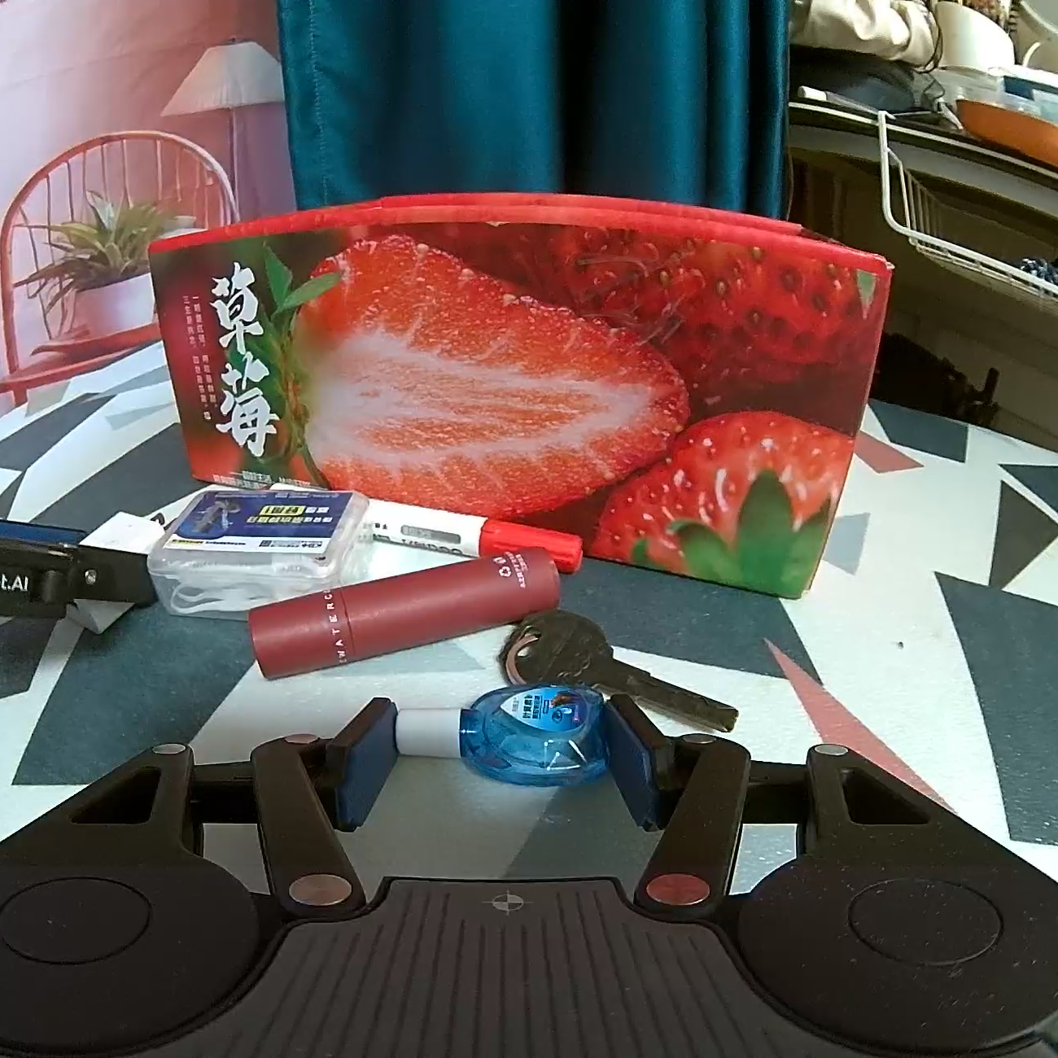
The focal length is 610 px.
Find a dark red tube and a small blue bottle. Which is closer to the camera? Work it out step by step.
Dark red tube: at (323, 630), depth ~ 17.6 cm
Small blue bottle: at (526, 736), depth ~ 13.7 cm
Depths: 13.7 < 17.6
Closer: small blue bottle
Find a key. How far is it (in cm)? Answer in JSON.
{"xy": [553, 644], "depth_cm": 18.7}
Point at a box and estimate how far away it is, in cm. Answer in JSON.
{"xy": [649, 380], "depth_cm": 18.5}
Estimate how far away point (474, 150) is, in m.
0.41
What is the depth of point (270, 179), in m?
0.80
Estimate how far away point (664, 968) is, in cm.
4.5
